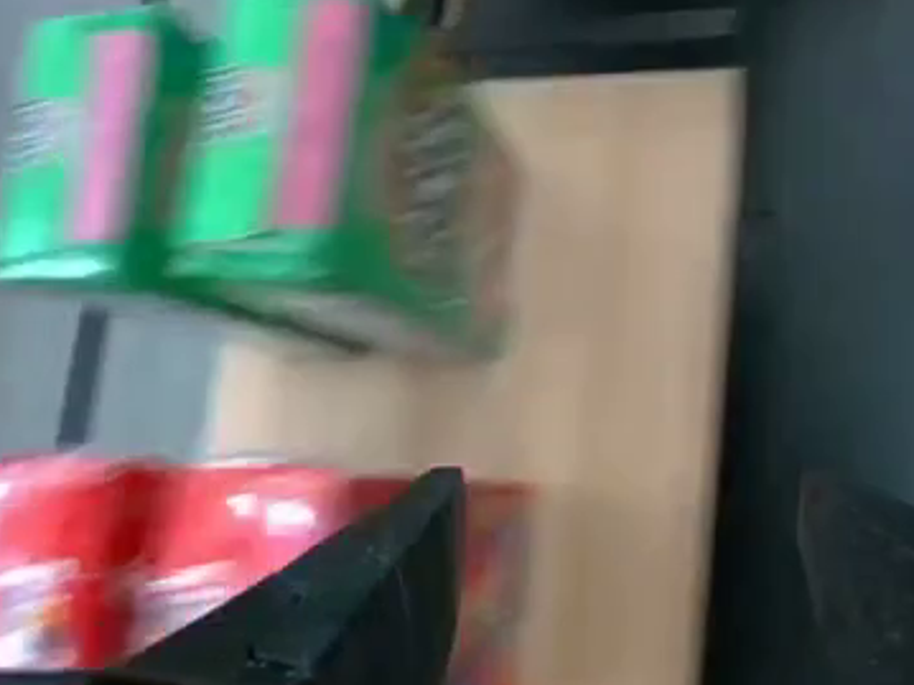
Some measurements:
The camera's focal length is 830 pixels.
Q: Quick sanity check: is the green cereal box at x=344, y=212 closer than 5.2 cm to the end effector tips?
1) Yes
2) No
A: 2
